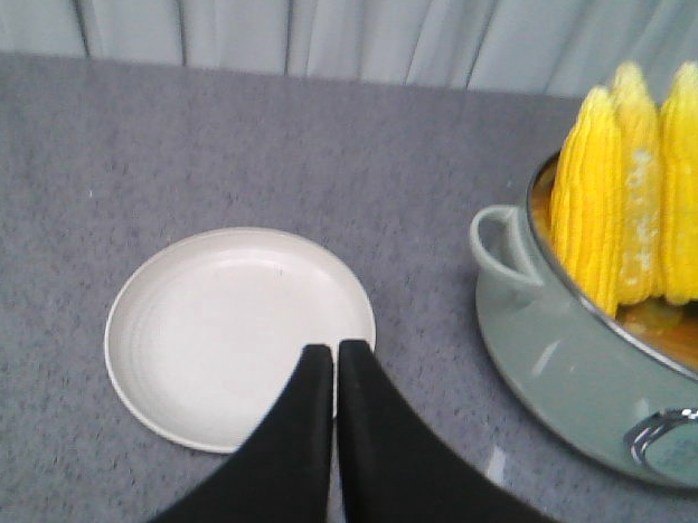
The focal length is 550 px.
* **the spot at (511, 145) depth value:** 66 cm
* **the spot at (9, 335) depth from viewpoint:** 42 cm
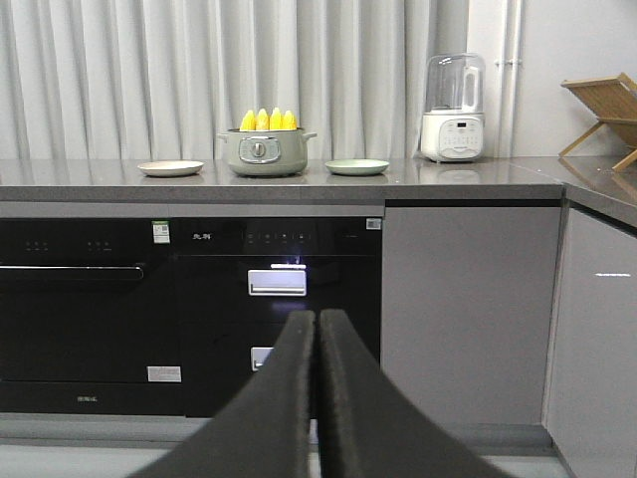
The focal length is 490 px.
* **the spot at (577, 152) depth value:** 186 cm
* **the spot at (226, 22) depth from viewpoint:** 182 cm
